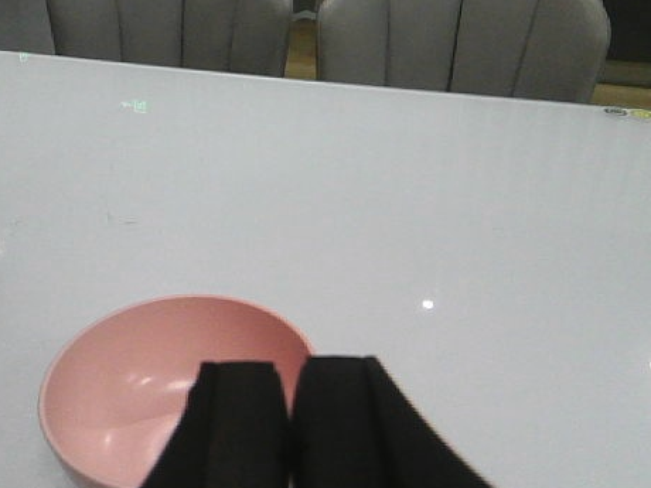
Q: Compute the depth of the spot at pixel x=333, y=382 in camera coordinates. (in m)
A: 0.11
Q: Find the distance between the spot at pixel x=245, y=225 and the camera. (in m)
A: 0.58
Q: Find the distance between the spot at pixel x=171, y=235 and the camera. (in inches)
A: 22
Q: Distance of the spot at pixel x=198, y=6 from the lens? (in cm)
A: 121
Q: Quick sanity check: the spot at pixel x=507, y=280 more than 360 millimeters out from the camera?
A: yes
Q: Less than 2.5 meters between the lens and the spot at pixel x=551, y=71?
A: yes
